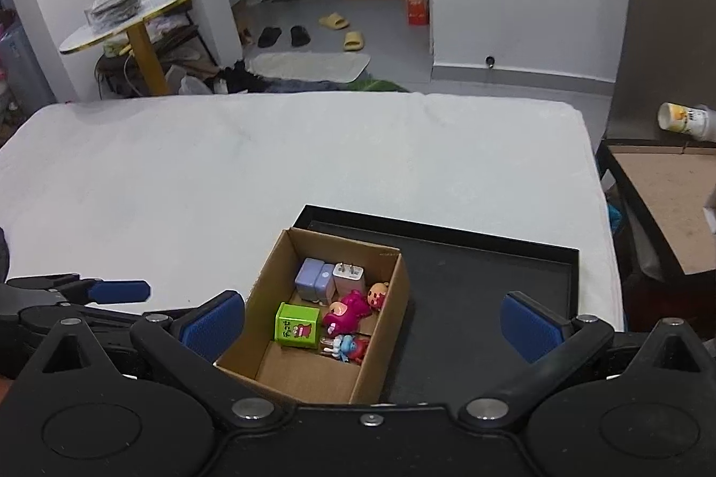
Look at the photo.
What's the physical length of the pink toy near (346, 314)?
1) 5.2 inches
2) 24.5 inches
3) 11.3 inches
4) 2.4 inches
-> 4
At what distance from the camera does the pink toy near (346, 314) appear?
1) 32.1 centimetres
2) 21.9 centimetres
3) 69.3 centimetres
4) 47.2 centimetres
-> 4
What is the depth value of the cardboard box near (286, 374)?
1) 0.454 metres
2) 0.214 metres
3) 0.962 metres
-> 1
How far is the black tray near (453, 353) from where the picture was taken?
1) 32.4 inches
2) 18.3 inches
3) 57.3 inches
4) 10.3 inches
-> 2
